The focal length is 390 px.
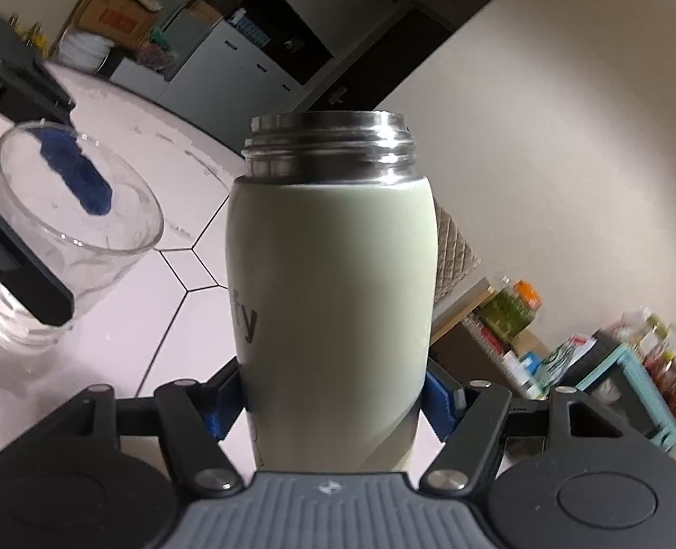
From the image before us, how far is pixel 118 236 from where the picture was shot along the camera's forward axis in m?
0.173

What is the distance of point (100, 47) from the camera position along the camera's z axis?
150.8cm

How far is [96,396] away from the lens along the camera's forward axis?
7.7 centimetres

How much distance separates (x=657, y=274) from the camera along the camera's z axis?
111.5 centimetres

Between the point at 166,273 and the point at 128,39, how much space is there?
2.035m

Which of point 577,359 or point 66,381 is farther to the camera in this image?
point 577,359

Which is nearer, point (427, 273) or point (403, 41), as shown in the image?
point (427, 273)

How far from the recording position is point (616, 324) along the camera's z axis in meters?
1.137

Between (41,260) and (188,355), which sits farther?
(188,355)

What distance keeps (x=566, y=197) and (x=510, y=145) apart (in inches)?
10.79

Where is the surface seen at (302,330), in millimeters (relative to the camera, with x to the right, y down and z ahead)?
(-8, 13, 90)

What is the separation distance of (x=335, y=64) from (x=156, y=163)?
300.3 centimetres

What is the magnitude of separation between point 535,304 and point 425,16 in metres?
2.746

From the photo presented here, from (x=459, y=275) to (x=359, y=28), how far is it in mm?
2504

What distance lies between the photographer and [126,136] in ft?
1.261

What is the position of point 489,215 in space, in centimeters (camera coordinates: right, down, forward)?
(53.0, -20.3, 131.2)

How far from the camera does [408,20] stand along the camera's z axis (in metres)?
2.794

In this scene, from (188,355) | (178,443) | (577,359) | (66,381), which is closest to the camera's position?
(178,443)

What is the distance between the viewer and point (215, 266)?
349mm

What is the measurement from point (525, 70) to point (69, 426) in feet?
5.288

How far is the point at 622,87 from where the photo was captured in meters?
1.113

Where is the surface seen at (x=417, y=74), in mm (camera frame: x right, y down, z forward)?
(310, -764, 1368)

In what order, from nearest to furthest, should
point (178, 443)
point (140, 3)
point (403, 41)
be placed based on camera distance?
point (178, 443), point (140, 3), point (403, 41)
